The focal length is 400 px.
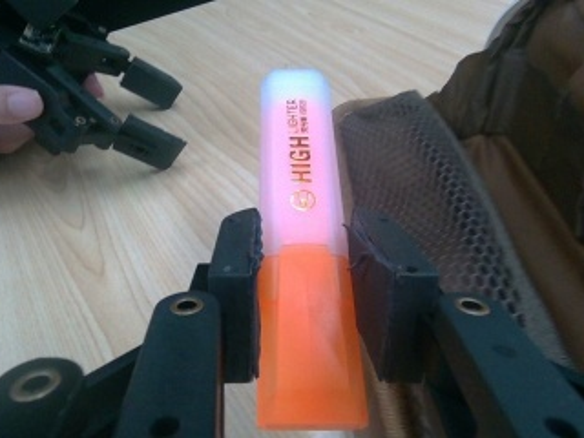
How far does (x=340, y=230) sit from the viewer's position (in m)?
0.102

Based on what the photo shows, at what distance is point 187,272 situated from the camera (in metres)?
0.204

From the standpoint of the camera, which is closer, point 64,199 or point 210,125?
point 64,199

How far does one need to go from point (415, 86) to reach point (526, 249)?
0.568 feet

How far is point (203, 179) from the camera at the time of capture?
0.252 metres

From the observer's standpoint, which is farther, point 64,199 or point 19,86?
point 64,199

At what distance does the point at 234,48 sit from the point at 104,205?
216 mm

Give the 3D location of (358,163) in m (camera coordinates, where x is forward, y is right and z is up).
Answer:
(0.194, 0.032, 0.027)

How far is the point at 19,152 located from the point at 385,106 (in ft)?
0.840

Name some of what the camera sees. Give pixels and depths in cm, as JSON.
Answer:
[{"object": "orange highlighter", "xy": [300, 247], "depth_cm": 9.7}]

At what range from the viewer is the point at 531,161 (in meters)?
0.213

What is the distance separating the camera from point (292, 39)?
0.387 meters

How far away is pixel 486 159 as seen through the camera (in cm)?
23.8

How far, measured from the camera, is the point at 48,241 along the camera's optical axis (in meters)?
0.220

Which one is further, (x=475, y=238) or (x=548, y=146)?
(x=548, y=146)

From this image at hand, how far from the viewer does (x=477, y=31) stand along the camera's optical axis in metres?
0.386

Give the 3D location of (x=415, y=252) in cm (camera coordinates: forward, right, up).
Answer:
(8.1, 2.5, -0.7)

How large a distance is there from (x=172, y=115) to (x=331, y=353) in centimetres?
26.5
